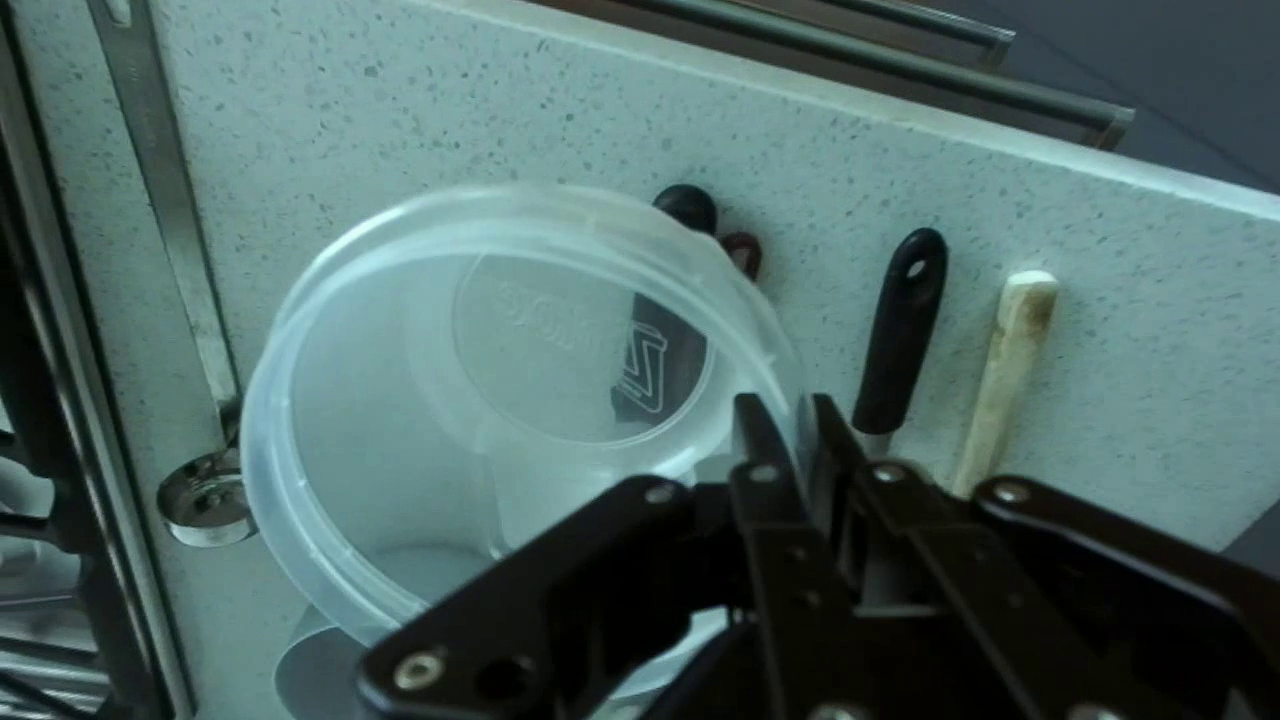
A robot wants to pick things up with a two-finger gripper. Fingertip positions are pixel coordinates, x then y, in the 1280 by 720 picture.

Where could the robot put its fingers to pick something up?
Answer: [[844, 337], [939, 334]]

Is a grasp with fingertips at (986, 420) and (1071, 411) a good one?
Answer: No

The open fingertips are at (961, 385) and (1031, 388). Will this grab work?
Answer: Yes

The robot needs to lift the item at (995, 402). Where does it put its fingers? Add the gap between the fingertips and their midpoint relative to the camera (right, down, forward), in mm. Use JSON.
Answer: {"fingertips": [[956, 375], [1043, 372]], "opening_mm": 43, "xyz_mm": [177, 6, 368]}

